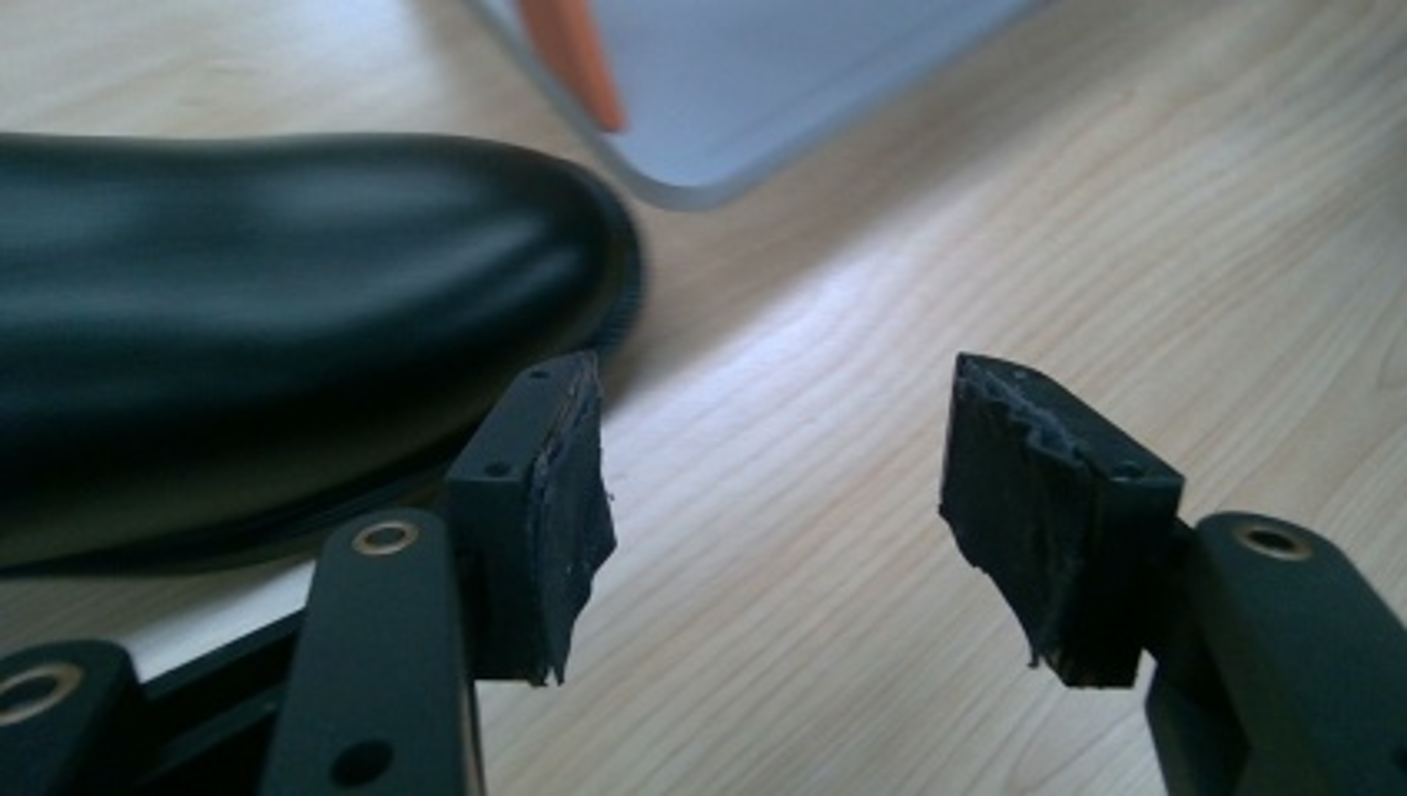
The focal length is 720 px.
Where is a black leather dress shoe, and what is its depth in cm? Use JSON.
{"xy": [287, 300], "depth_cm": 14.5}
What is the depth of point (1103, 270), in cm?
23.2
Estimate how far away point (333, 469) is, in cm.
15.6
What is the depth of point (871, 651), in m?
0.178
